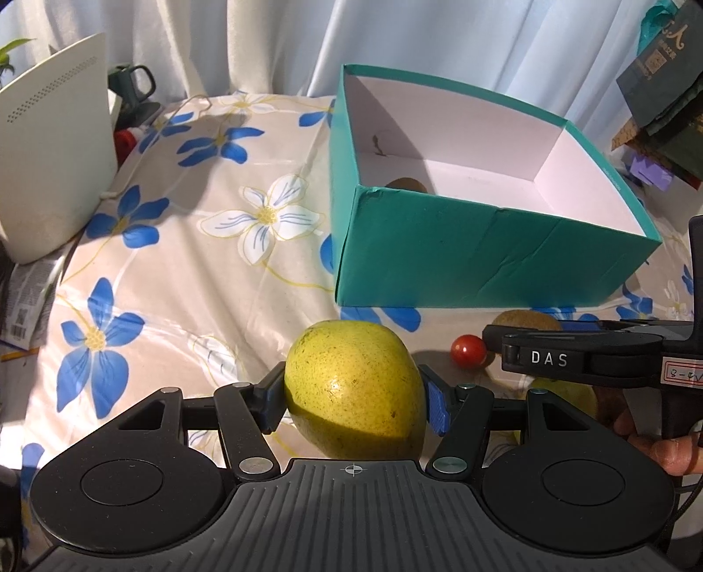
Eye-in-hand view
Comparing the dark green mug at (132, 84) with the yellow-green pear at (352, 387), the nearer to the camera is the yellow-green pear.
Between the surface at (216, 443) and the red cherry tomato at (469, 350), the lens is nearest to the surface at (216, 443).
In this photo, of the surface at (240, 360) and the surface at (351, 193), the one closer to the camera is the surface at (351, 193).
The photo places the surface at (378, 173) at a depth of thirty-three centimetres.
